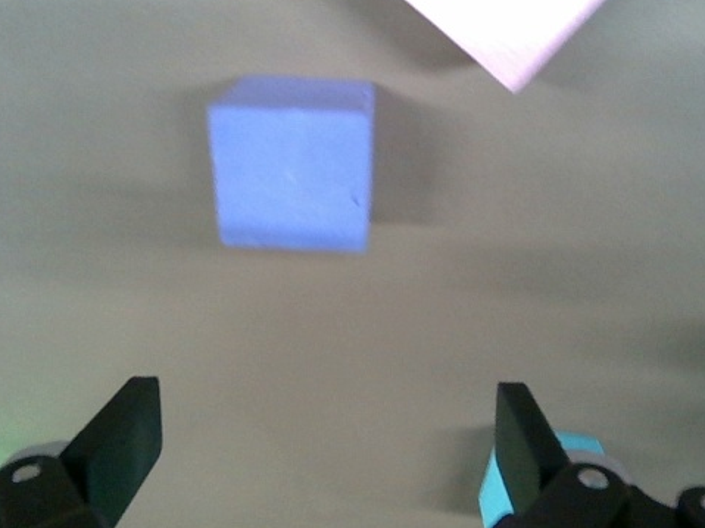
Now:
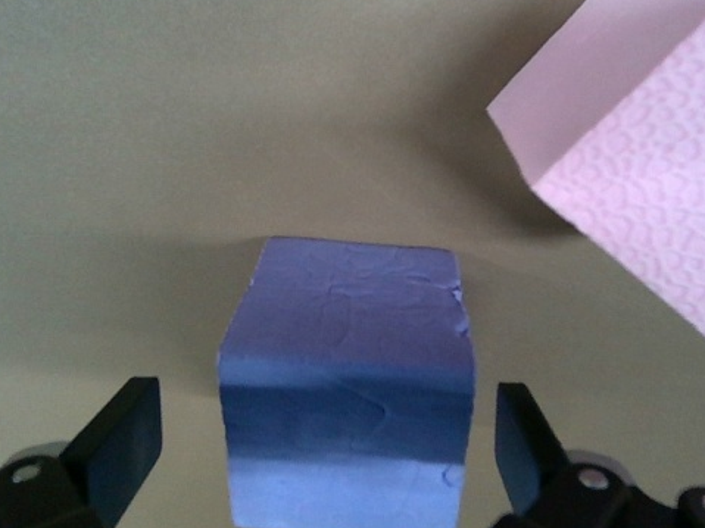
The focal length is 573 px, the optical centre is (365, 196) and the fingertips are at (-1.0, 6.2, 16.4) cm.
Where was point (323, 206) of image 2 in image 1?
[280, 52]
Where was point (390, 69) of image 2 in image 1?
out of view
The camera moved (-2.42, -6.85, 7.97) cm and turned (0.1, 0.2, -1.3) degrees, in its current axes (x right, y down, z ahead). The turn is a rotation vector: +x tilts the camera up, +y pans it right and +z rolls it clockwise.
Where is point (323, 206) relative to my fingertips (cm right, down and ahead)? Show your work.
In image 1: (280, 52)
Lens distortion: small
Without the rotation = (280, 52) rotated by (-0.1, -0.2, 1.3) degrees = (281, 51)
Disparity in y = 51 − 206 = -155 px
Pixels from centre = 51 − 196 = -145 px
Depth = (focal length × move down − pixels from centre × move ahead) ÷ disparity = (573 × (-6.85) − (-145) × 7.97) ÷ (-155) = (-3925.05 − (-1155.65)) ÷ (-155) = -2769.4 ÷ (-155) = 17.9 cm
Right of the camera = (x − centre x) × depth ÷ focal length = (323 − 365) × 17.9 ÷ 573 = -1.3 cm
Down from the camera = (y − centre y) × depth ÷ focal length = (206 − 196) × 17.9 ÷ 573 = 0.3 cm
Offset = (right, down, depth) − fingertips = (-1.3, 0.3, 17.9) − (-1.0, 6.2, 16.4) = (-0.3, -5.9, 1.5) cm
If I closed now, would that point be between the fingertips? no
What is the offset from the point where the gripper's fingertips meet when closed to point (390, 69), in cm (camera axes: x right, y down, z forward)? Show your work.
In image 1: out of view, so can't triangulate
Estimated depth ≈ 16.0 cm
Right of the camera = (x − centre x) × depth ÷ focal length = (390 − 365) × 16.0 ÷ 573 = 0.7 cm
Down from the camera = (y − centre y) × depth ÷ focal length = (69 − 196) × 16.0 ÷ 573 = -3.5 cm
Offset = (right, down, depth) − fingertips = (0.7, -3.5, 16.0) − (-1.0, 6.2, 16.4) = (1.7, -9.7, -0.4) cm
If I closed now, would that point be between the fingertips? no
